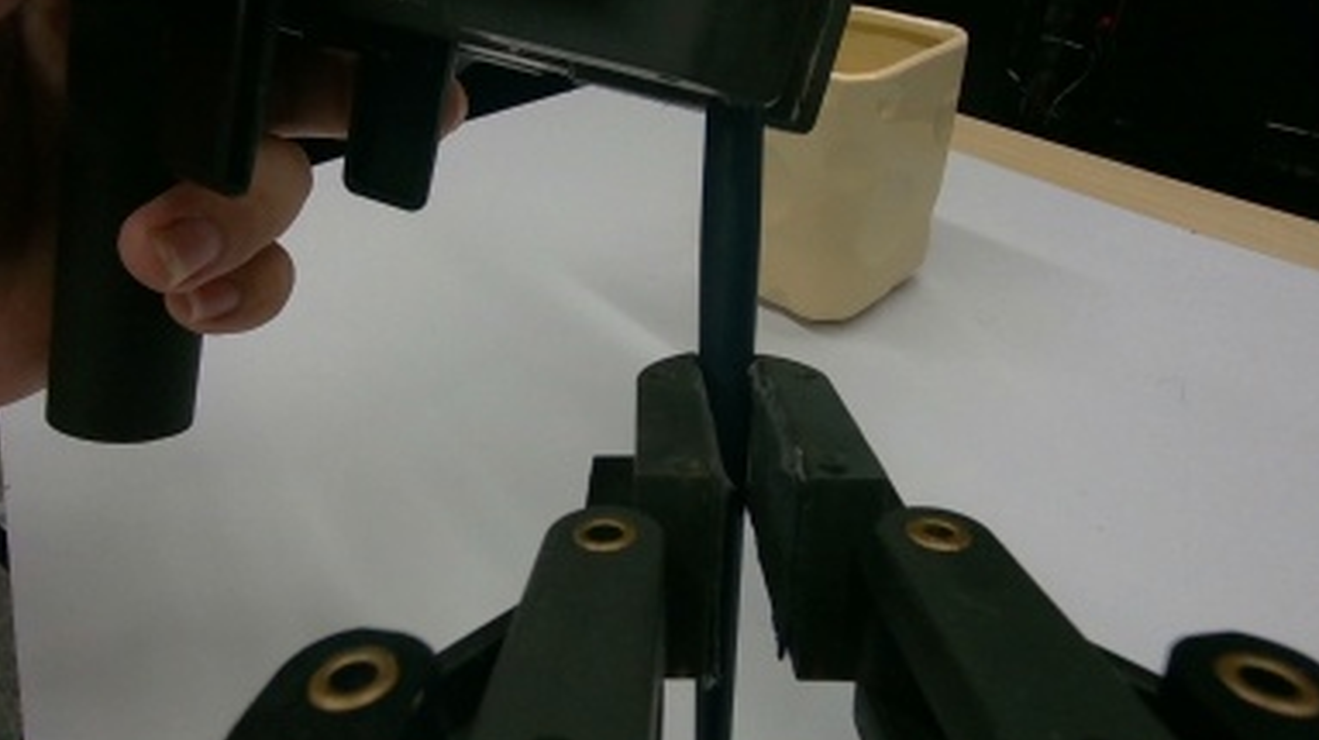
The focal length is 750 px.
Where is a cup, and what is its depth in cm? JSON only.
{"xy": [852, 173], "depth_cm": 27.5}
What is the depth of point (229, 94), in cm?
10.1
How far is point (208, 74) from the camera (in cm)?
10.2
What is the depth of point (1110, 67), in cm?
169.9
